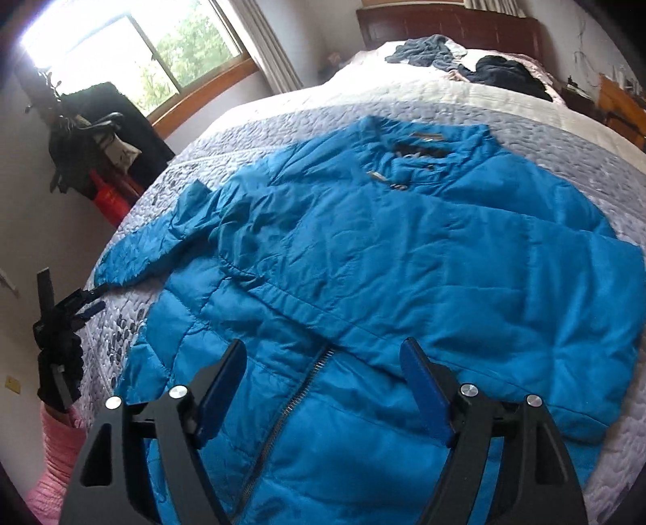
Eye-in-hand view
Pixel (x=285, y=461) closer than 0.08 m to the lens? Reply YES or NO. NO
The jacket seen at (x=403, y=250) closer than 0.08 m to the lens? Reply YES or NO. NO
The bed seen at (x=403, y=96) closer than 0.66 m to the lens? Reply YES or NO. YES
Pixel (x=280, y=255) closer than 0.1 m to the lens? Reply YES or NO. NO
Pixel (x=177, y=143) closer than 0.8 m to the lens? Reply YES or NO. NO
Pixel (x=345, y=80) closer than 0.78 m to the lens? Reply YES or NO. NO
